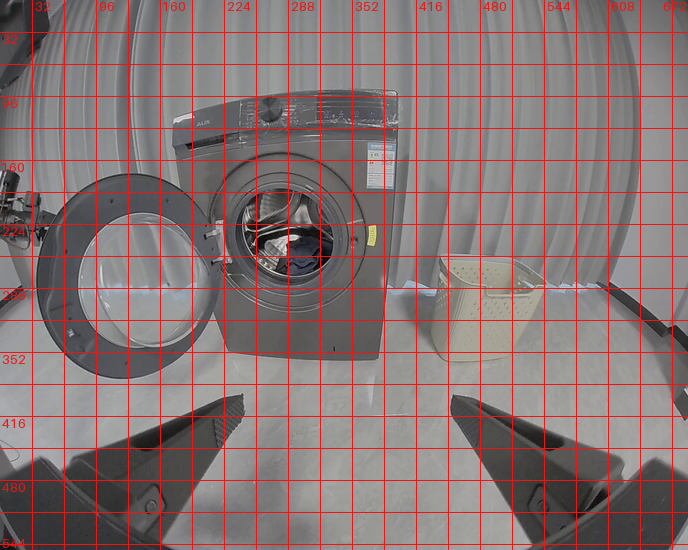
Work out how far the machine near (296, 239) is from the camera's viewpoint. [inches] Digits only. 34.9
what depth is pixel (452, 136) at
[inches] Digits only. 36.1
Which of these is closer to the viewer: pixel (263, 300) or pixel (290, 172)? pixel (290, 172)
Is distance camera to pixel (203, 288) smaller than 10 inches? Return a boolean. false
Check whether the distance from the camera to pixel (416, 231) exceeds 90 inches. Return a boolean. false
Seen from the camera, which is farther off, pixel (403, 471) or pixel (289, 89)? pixel (289, 89)
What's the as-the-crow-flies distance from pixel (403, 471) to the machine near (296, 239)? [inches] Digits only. 33.8
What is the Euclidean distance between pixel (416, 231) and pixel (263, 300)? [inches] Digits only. 33.6
